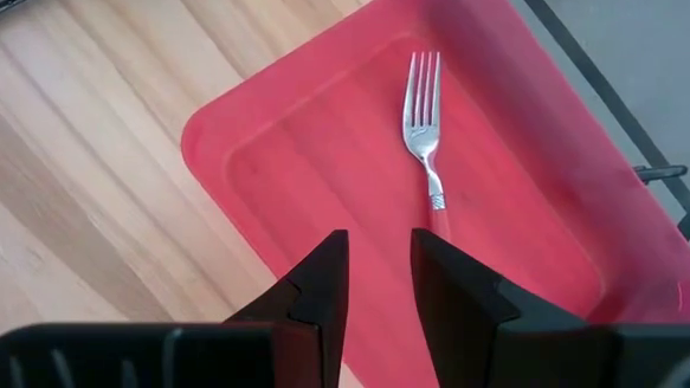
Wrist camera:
Q1. Which direction, right or left, takes the gripper farther from the red tray at (326, 140)?
A1. right

Q2. Seen in this image, does the red-handled fork at (425, 140) lie right or left of the gripper?
A2. right

Q3. Is 60 mm of forward travel enough to carry the fingertips beyond the point where they line up with the red-handled fork at (425, 140)? Reply YES or NO.
A3. NO

